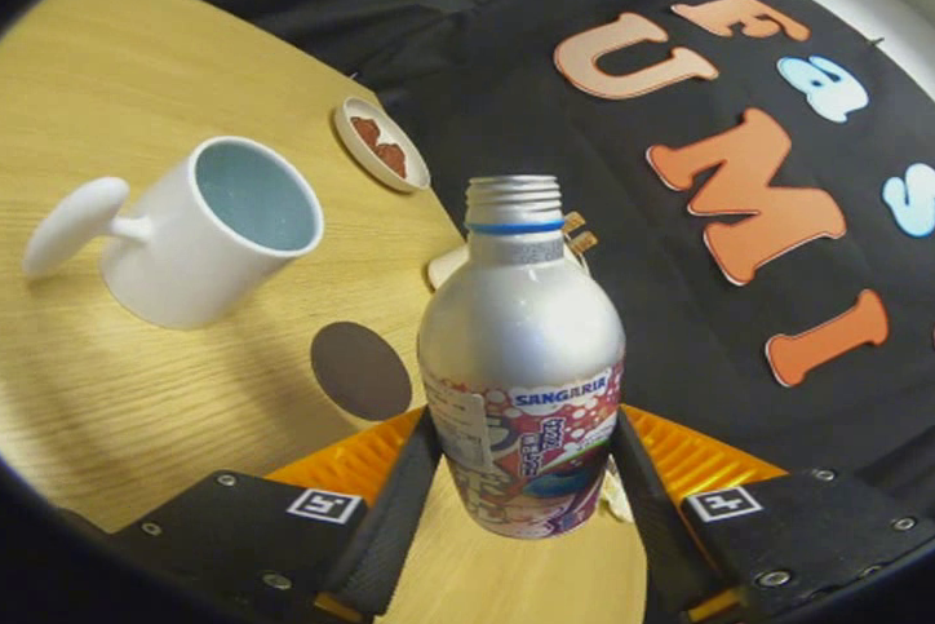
Q1. What gripper opening do I need for the silver bottle at [518, 340]?
[A] 1.1 inches [B] 2.3 inches
A1. B

Q2. Please compute the straight-line distance between the small white dish at [381, 145] and the dark brown round coaster at [360, 370].
[A] 1.8 inches [B] 3.7 inches [C] 7.5 inches [D] 15.2 inches
A2. D

Q3. How far does the white cup at [205, 237] lie from the point of view of this shot?
[A] 10.0 inches [B] 4.6 inches
A3. B

Q4. What's nearer the camera in this picture, the small white dish at [381, 145] or the silver bottle at [518, 340]?
[A] the small white dish [B] the silver bottle
A4. B

